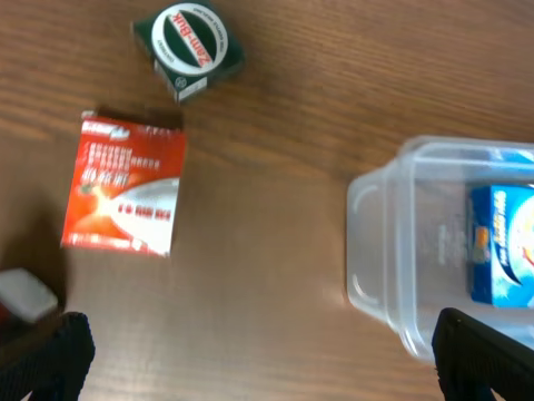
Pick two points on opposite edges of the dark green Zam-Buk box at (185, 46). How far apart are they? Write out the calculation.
Real span ≈ 6.1 cm
Endpoints: (154, 65), (224, 24)
Apparent span = sqrt((224 - 154)^2 + (65 - 24)^2) = 81 px
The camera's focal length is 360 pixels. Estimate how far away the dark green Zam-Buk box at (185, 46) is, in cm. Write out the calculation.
Distance from the camera = focal length * real span / apparent span = 360 * 6.1 / 81 = 27.1 cm
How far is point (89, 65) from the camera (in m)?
0.274
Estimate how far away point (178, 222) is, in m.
0.277
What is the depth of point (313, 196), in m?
0.301
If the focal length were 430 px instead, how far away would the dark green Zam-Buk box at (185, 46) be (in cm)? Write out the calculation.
Distance from the camera = focal length * real span / apparent span = 430 * 6.1 / 81 = 32.4 cm
